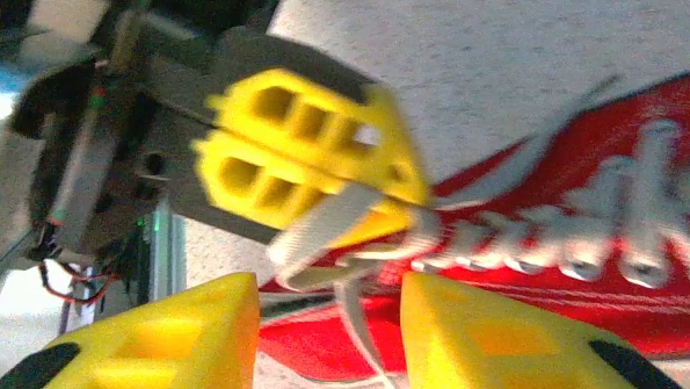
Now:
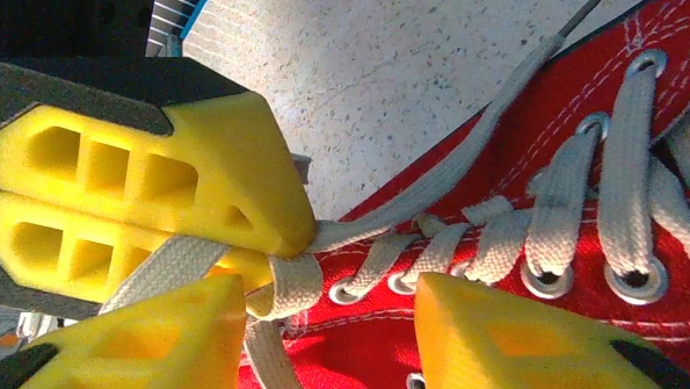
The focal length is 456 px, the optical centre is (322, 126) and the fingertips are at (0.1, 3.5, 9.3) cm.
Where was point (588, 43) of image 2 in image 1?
[615, 106]
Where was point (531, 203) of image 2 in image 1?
[572, 212]
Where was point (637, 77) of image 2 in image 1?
[654, 136]
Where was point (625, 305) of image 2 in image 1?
[640, 287]
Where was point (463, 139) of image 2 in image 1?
[511, 156]
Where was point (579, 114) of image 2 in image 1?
[605, 154]
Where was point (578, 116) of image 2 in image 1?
[604, 156]
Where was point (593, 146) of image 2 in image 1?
[617, 179]
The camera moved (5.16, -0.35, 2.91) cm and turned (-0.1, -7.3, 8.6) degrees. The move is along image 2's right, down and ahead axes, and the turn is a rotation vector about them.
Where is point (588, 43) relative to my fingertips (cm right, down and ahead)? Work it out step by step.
In image 1: (615, 106)
Lens distortion: small
Without the rotation = (615, 106) rotated by (0.1, 7.3, -8.6) degrees = (698, 51)
Parallax in x = 698 - 588 = 110 px
Pixels from centre = 698 - 322 = 376 px
Depth = (focal length * move right - pixels from centre * move ahead) / parallax = (456 * 5.16 - 376 * 2.91) / 110 = (2352.96 - 1094.16) / 110 = 1258.8 / 110 = 11.4 cm
Right of the camera = (x - centre x) * depth / focal length = (588 - 322) * 11.4 / 456 = 6.7 cm
Down from the camera = (y - centre y) * depth / focal length = (43 - 126) * 11.4 / 456 = -2.1 cm
Offset = (right, down, depth) - fingertips = (6.7, -2.1, 11.4) - (0.1, 3.5, 9.3) = (6.6, -5.6, 2.1) cm
Would closing now pinch that exact spot? no
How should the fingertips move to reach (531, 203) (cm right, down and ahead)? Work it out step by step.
In image 1: (572, 212)
Lens distortion: small
Without the rotation = (572, 212) rotated by (0.1, 7.3, -8.6) degrees = (665, 172)
Parallax in x = 665 - 531 = 134 px
Pixels from centre = 665 - 322 = 343 px
Depth = (focal length * move right - pixels from centre * move ahead) / parallax = (456 * 5.16 - 343 * 2.91) / 134 = (2352.96 - 998.13) / 134 = 1354.83 / 134 = 10.1 cm
Right of the camera = (x - centre x) * depth / focal length = (531 - 322) * 10.1 / 456 = 4.6 cm
Down from the camera = (y - centre y) * depth / focal length = (203 - 126) * 10.1 / 456 = 1.7 cm
Offset = (right, down, depth) - fingertips = (4.6, 1.7, 10.1) - (0.1, 3.5, 9.3) = (4.5, -1.8, 0.8) cm
Would closing now pinch that exact spot? no
